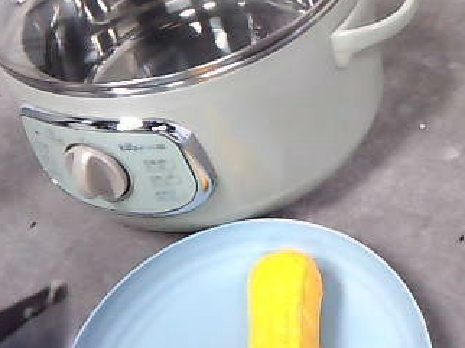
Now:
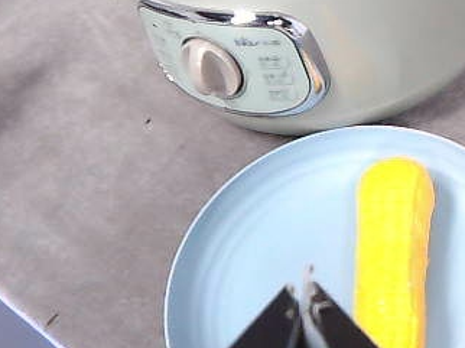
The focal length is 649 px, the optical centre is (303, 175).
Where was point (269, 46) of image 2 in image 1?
[154, 150]
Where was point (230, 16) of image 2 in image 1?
[114, 123]
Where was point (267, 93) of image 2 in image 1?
[154, 194]
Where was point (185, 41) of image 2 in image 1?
[68, 147]
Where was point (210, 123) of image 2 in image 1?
[97, 223]
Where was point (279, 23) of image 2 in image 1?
[163, 129]
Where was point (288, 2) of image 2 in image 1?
[172, 108]
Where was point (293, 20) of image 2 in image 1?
[178, 126]
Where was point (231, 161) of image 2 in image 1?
[122, 261]
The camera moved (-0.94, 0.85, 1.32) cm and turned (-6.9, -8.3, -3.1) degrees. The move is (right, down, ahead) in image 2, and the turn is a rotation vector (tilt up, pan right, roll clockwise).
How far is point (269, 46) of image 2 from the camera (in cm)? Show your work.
In image 1: (154, 150)
Lens distortion: small
Corrected for the turn = (154, 150) rotated by (6.9, 8.3, 3.1) degrees = (253, 67)
Shift in y = 67 - 46 = 21 px
Pixels from centre = 67 - 175 = -108 px
Depth = (focal length · move down - pixels from centre · move ahead) / shift = (649 · 0.85 - (-108) · 1.32) / 21 = (551.65 - (-142.56)) / 21 = 694.21 / 21 = 33.1 cm
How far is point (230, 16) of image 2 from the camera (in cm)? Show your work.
In image 1: (114, 123)
Lens distortion: small
Corrected for the turn = (114, 123) rotated by (6.9, 8.3, 3.1) degrees = (215, 38)
Shift in y = 38 - 16 = 22 px
Pixels from centre = 38 - 175 = -137 px
Depth = (focal length · move down - pixels from centre · move ahead) / shift = (649 · 0.85 - (-137) · 1.32) / 22 = (551.65 - (-180.84)) / 22 = 732.49 / 22 = 33.3 cm
